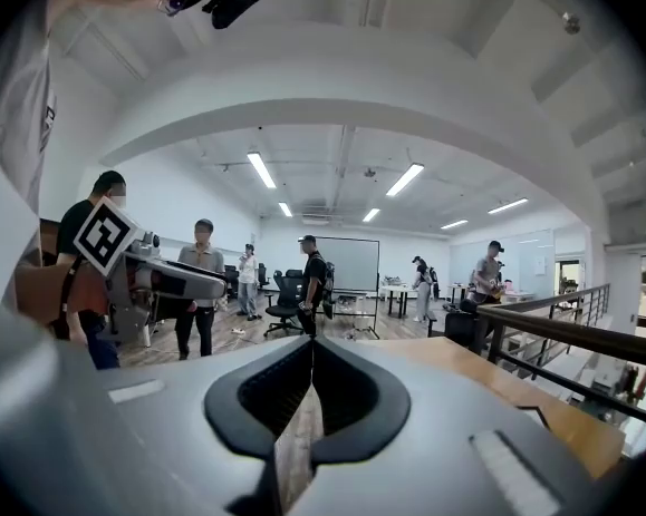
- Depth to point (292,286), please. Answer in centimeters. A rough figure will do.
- 328 cm
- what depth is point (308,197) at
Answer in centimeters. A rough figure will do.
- 540 cm
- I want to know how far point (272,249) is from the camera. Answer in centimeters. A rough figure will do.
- 612 cm
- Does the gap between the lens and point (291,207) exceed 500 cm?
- Yep
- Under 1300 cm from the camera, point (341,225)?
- Yep
